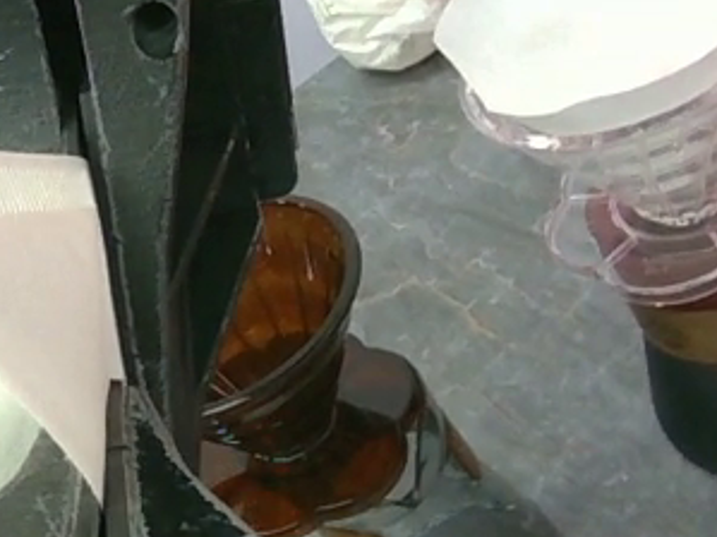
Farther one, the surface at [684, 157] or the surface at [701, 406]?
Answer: The surface at [701, 406].
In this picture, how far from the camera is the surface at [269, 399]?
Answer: Close to 13.1 inches.
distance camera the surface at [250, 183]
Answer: Close to 8.2 inches.
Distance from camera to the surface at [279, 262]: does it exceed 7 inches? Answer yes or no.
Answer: Yes
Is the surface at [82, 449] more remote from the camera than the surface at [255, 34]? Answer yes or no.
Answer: No
